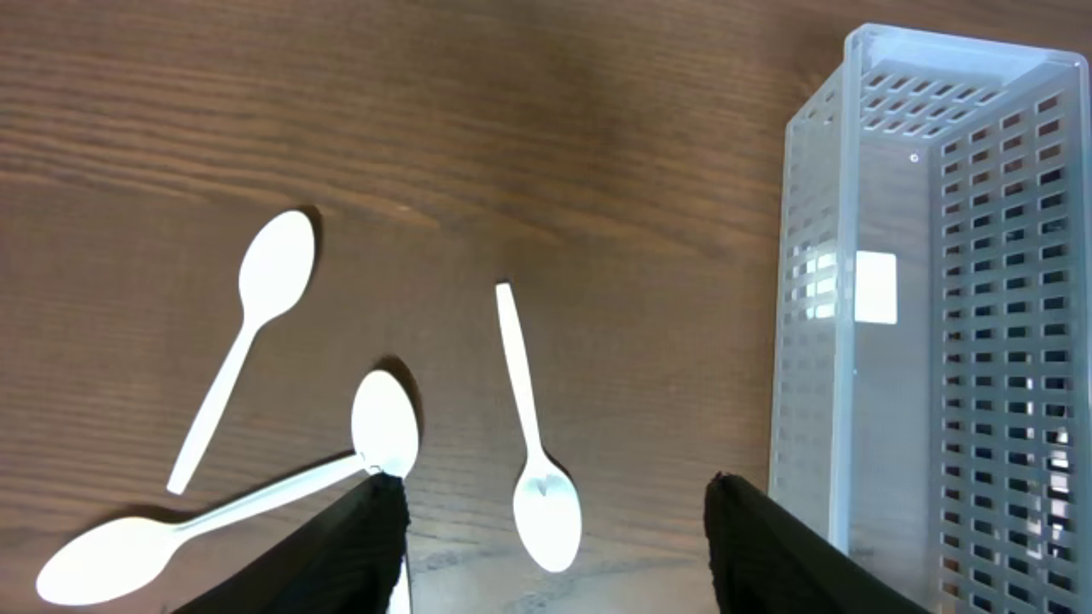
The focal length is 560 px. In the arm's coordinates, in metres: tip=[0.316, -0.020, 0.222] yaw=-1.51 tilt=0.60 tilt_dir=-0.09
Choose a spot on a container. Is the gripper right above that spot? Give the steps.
Container: at (930, 469)
Where the gripper would land: (505, 419)
Offset right in the picture ~ 0.264 m
Offset up in the picture ~ -0.030 m
Picture right, in the arm's axes = (cos(yaw), sin(yaw)) = (cos(-1.51), sin(-1.51)) = (0.061, -0.998)
Picture up, in the arm's axes = (-sin(yaw), cos(yaw)) = (0.998, 0.061)
Move = offset right * picture right + offset up * picture up = 0.264 * (0.061, -0.998) + (-0.030) * (0.998, 0.061) = (-0.014, -0.265) m
Goal = tip + move = (0.316, -0.020) + (-0.014, -0.265) = (0.302, -0.285) m
Distance to move = sqrt((-0.014)**2 + (-0.265)**2) = 0.265 m
Lined up (within 0.02 m)? 0.265 >= 0.02, so no
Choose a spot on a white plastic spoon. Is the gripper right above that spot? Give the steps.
White plastic spoon: at (115, 556)
Where the gripper would land: (505, 419)
Offset right in the picture ~ -0.209 m
Offset up in the picture ~ -0.074 m
Picture right, in the arm's axes = (cos(yaw), sin(yaw)) = (cos(-1.51), sin(-1.51)) = (0.061, -0.998)
Picture up, in the arm's axes = (-sin(yaw), cos(yaw)) = (0.998, 0.061)
Move = offset right * picture right + offset up * picture up = -0.209 * (0.061, -0.998) + (-0.074) * (0.998, 0.061) = (-0.087, 0.204) m
Goal = tip + move = (0.316, -0.020) + (-0.087, 0.204) = (0.229, 0.184) m
Distance to move = sqrt((-0.087)**2 + 0.204**2) = 0.222 m
Lined up (within 0.02 m)? 0.222 >= 0.02, so no
